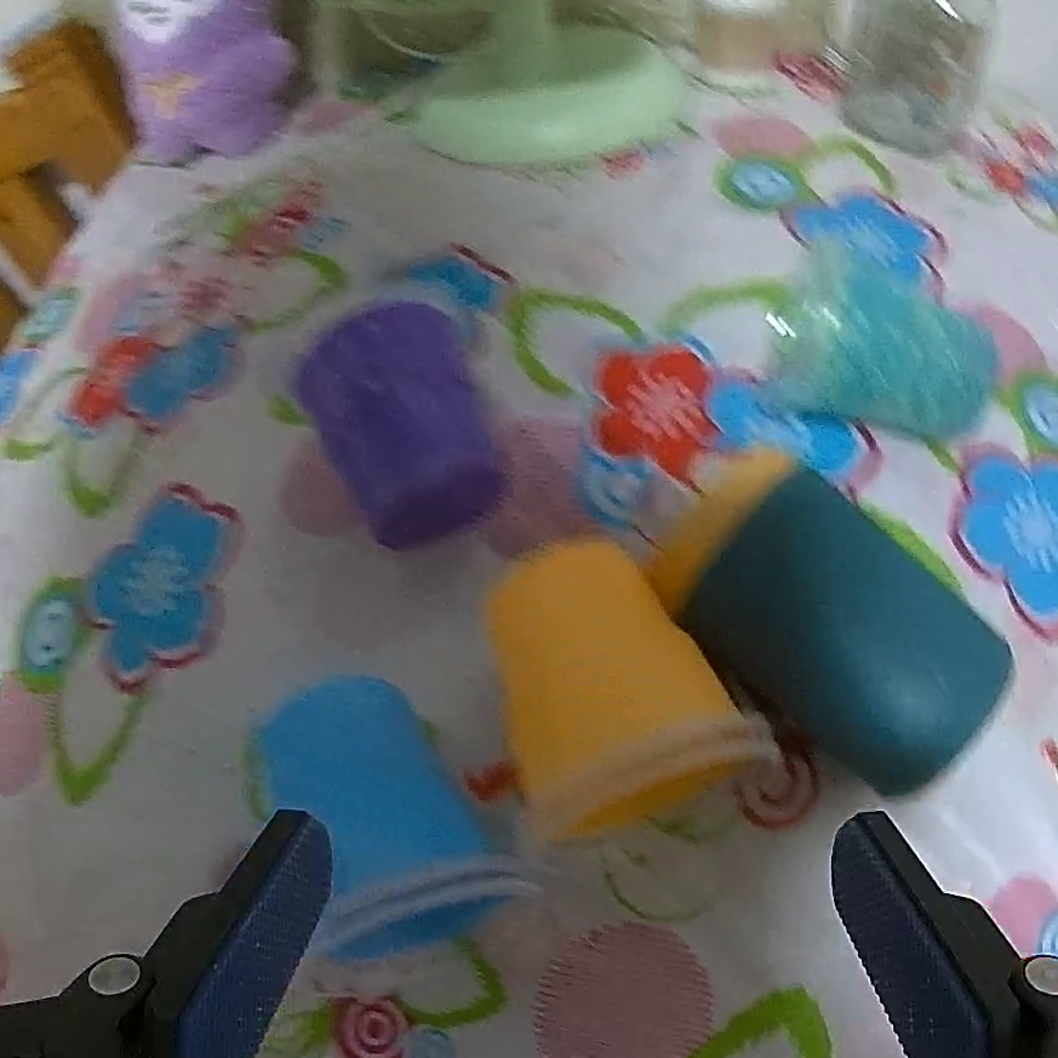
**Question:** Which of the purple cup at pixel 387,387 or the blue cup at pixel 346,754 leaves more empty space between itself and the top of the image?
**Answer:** the blue cup

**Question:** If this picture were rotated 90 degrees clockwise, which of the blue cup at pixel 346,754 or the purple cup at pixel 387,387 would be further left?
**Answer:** the blue cup

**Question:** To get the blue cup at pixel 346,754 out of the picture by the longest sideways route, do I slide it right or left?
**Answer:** right

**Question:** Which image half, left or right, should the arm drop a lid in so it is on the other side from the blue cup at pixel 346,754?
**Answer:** right

